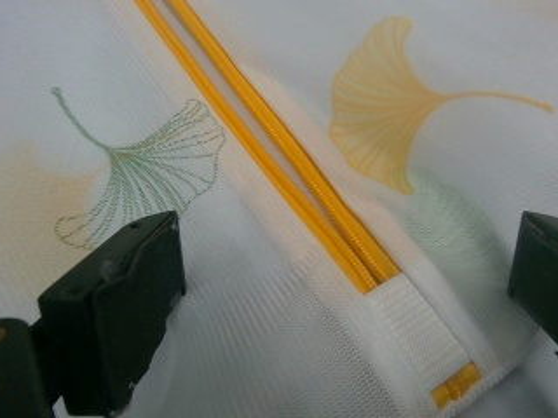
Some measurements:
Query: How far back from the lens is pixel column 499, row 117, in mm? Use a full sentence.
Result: Pixel column 499, row 117 lies at roughly 111 millimeters from the camera.
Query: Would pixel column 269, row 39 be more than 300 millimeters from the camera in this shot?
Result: nope
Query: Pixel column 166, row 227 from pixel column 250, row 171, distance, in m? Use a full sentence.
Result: The real-world distance between pixel column 166, row 227 and pixel column 250, row 171 is approximately 0.031 meters.
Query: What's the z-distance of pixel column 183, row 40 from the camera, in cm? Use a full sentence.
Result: The range from the camera to pixel column 183, row 40 is 14.4 centimeters.
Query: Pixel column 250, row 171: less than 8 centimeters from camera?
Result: nope
